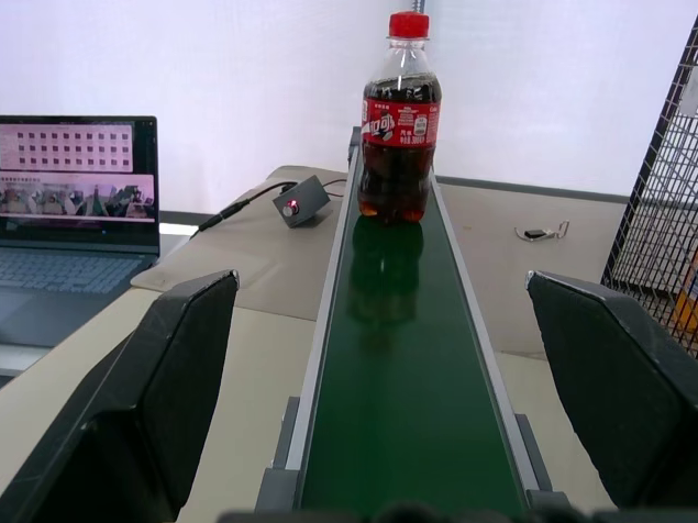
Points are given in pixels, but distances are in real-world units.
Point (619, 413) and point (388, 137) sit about 251 mm from each other.
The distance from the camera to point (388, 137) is 296 mm.
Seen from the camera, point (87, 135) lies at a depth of 751 mm.
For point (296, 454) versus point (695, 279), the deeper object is point (695, 279).
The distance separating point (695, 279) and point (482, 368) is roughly 249 mm.
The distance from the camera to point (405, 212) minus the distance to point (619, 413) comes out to 248 mm.
